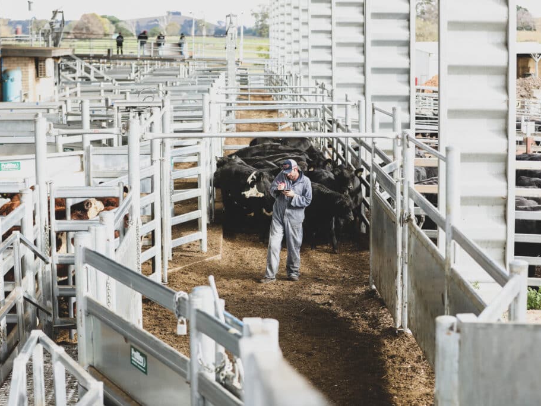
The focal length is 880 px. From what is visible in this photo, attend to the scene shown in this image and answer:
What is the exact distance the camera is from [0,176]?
39.3ft

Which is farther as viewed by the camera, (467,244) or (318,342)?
(318,342)

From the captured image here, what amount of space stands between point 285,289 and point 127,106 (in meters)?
8.31

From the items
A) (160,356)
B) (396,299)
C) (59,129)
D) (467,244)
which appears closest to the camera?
(160,356)

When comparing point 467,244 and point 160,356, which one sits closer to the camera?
point 160,356

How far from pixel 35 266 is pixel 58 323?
1.93 feet

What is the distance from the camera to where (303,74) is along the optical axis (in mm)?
32528

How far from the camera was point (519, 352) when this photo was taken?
9.07 ft

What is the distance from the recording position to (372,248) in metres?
10.1

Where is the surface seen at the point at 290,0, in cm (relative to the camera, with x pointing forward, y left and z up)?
(4206, -96, 966)

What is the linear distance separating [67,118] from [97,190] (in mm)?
9402

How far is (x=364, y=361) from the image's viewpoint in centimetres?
775

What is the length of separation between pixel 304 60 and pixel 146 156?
854 inches

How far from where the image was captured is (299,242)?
11.0 meters

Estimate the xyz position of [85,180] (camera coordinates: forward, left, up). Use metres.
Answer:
(11.91, 2.50, 0.30)

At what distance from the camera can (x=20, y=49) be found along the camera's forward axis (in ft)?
88.9

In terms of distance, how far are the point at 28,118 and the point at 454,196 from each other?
12287 mm

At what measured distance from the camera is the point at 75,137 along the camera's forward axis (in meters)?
14.9

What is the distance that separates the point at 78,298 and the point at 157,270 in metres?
5.06

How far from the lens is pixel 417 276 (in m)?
7.60

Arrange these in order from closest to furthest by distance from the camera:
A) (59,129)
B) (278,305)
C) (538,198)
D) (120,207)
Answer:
(120,207) → (278,305) → (59,129) → (538,198)

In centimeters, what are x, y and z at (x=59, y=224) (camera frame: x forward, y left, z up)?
(873, 209, -21)

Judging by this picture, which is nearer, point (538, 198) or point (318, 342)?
point (318, 342)
